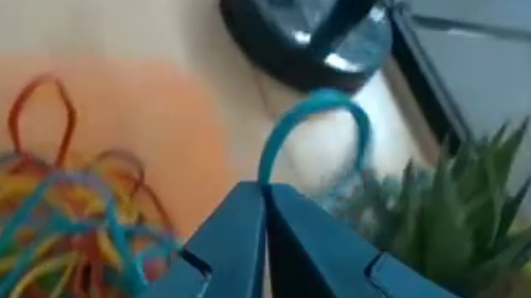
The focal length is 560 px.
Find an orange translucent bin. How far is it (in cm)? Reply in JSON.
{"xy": [143, 104], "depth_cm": 25.5}
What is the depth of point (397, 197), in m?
0.260
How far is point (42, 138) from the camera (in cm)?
24.1
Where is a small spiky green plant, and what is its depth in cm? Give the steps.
Pixel: (435, 216)
Edges: (434, 169), (497, 290)
Size in pixels = √((497 − 434)² + (290 − 169)²) = 136 px
True size ≈ 5.1 cm
Distance from the camera = focal length × true size ÷ size in pixels = 560 × 5.1 ÷ 136 = 21.0 cm
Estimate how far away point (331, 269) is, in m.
0.072
